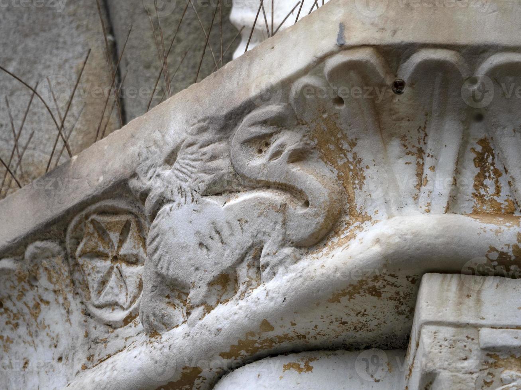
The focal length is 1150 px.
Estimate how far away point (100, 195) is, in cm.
151.0
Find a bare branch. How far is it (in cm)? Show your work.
Pixel: (67, 110)
Endpoints: (46, 171), (89, 49)
Size in pixels = √((89 - 46)² + (171 - 49)²) = 129 px
Real size ≈ 18.3 cm
Distance = focal length · real size / size in pixels = 1150 · 18.3 / 129 = 163.1 cm
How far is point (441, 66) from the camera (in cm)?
124.7
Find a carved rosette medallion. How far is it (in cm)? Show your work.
Pixel: (108, 260)
Endpoints: (105, 202), (112, 325)
Size in pixels = √((112 - 105)² + (325 - 202)²) = 123 px
Real size ≈ 16.2 cm
Distance = focal length · real size / size in pixels = 1150 · 16.2 / 123 = 151.5 cm
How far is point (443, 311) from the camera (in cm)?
120.5
